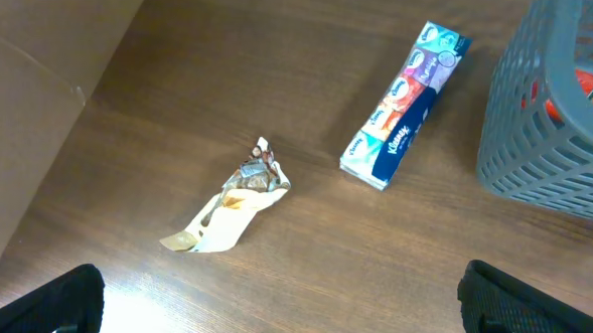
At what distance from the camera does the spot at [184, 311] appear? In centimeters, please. Approximately 47.5 centimeters
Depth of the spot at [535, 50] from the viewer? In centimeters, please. Approximately 29.5 centimeters
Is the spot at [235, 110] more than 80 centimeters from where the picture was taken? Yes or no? No
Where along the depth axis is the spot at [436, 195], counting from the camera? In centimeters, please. Approximately 47.8 centimeters
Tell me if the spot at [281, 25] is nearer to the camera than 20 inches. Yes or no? No
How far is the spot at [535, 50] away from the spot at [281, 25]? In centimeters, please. Approximately 43.1 centimeters
